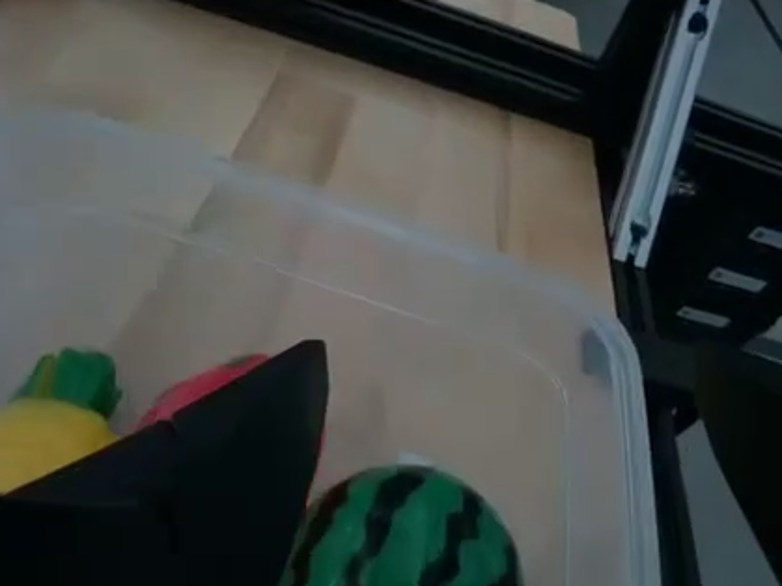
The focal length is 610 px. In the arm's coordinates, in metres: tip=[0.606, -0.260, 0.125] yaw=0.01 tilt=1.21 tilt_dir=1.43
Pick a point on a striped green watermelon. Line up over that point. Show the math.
Striped green watermelon: at (400, 534)
Where the gripper would land: (425, 498)
Error right in the image ≈ -0.005 m
Error up in the image ≈ -0.008 m
Image right, in the arm's axes = (cos(yaw), sin(yaw)) = (cos(0.01), sin(0.01)) = (1.000, 0.010)
Image up, in the arm's axes = (-sin(yaw), cos(yaw)) = (-0.010, 1.000)
Move = error right · image right + error up · image up = -0.005 · (1.000, 0.010) + (-0.008) · (-0.010, 1.000) = (-0.005, -0.008) m
Goal = tip + move = (0.606, -0.260) + (-0.005, -0.008) = (0.601, -0.268) m
Length of the move = √((-0.005)² + (-0.008)²) = 0.009 m
Already lined up (within 0.02 m)? 0.009 < 0.02, so yes
